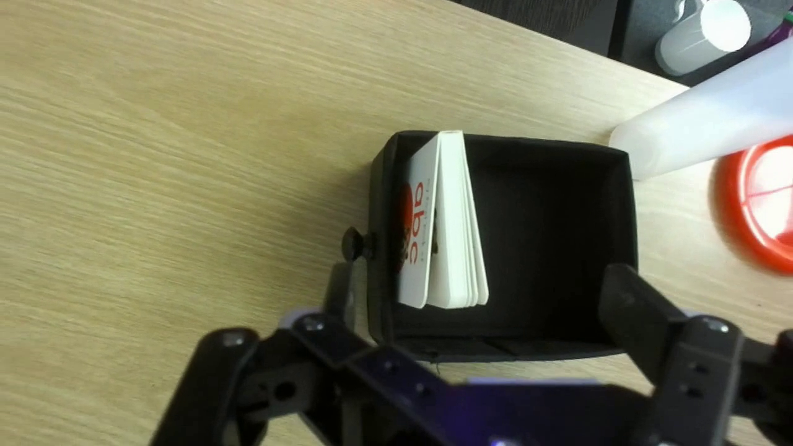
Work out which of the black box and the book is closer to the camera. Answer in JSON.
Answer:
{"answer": "book"}
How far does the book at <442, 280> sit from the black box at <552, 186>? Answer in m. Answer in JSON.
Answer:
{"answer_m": 0.172}
